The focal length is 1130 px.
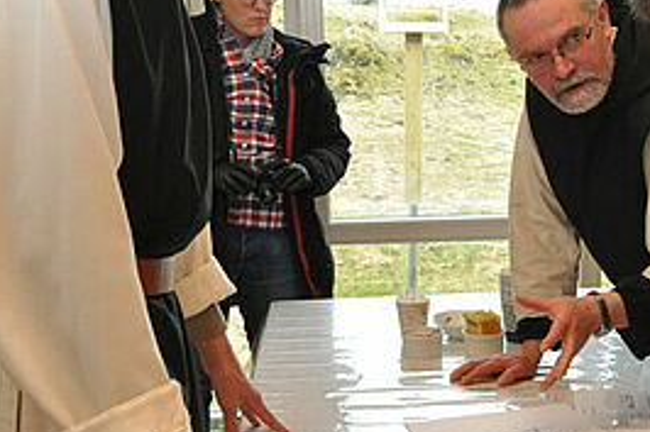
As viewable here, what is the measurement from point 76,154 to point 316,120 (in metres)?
2.13

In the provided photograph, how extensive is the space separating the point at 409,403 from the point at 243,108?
1567 mm

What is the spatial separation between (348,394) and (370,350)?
0.88 ft

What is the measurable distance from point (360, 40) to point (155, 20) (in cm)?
289

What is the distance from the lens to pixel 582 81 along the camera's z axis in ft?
6.36

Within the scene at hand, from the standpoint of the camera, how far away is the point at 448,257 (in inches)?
171

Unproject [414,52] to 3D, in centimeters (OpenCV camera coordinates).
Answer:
(34, -61, 422)

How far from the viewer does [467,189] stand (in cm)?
430

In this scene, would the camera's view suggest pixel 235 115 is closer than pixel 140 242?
No

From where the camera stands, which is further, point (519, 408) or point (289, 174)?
point (289, 174)

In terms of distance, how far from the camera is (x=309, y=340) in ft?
7.27

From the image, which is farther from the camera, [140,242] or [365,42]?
[365,42]

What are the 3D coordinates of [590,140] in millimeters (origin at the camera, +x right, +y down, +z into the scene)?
(476, -136, 1999)

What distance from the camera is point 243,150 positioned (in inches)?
125

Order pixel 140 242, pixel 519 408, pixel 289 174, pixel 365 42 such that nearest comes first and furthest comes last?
pixel 140 242, pixel 519 408, pixel 289 174, pixel 365 42

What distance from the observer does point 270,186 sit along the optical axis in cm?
308

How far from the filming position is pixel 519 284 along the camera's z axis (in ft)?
6.96

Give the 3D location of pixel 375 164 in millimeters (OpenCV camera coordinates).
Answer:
(192, -195, 4293)

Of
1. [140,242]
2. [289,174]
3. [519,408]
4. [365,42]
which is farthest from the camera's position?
[365,42]

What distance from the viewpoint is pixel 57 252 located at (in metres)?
1.17

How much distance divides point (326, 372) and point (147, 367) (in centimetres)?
80

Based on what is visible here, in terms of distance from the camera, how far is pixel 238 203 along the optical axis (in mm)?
3171

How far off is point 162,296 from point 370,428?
1.28ft
